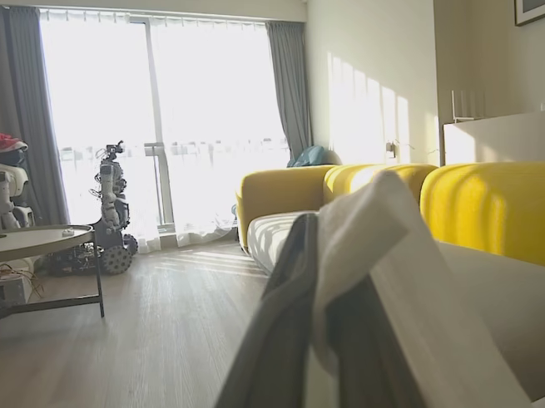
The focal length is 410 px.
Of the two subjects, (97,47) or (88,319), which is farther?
(97,47)

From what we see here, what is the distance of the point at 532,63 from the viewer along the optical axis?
1906 millimetres

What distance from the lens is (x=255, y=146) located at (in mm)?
4268

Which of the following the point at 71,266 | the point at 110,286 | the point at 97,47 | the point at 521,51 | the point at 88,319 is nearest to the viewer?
the point at 521,51

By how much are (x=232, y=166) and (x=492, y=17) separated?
9.030 feet

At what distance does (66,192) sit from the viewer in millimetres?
3776

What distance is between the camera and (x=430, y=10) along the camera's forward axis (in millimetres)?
2281

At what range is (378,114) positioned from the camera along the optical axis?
2969mm

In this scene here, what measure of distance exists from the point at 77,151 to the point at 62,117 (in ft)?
1.081

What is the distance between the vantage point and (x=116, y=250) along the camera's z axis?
332.7 cm

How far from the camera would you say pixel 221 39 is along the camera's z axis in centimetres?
416.2

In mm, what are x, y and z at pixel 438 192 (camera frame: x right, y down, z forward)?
(781, -52, 1827)

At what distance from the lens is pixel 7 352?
2.033 meters

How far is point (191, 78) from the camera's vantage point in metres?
4.109

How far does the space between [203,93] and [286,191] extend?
1.611 meters

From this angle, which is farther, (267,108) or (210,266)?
(267,108)

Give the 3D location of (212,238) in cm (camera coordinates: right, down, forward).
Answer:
(-57.4, 33.8, 411.5)

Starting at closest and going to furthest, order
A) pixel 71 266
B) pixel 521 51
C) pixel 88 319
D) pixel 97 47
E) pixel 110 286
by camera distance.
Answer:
pixel 521 51 < pixel 88 319 < pixel 110 286 < pixel 71 266 < pixel 97 47

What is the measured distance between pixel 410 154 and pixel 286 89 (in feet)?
6.766

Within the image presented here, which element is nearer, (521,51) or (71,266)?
(521,51)

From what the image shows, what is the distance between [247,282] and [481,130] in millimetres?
1688

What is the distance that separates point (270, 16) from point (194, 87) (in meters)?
1.090

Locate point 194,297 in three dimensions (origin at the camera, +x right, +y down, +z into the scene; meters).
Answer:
(-0.454, 0.554, 2.525)
